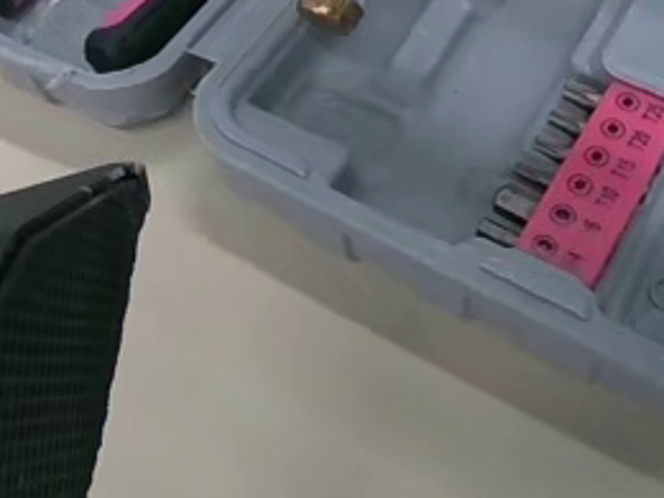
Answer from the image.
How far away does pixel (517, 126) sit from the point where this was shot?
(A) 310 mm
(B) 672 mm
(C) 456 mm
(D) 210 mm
(D)
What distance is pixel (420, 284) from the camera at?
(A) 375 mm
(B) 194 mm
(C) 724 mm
(B)
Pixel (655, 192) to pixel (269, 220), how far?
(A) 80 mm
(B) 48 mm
(A)
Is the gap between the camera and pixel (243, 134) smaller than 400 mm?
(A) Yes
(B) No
(A)
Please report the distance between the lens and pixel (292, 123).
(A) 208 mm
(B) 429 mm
(A)
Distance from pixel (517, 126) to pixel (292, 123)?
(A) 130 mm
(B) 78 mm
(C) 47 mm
(C)
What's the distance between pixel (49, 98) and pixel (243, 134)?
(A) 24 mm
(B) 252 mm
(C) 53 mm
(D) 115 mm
(C)
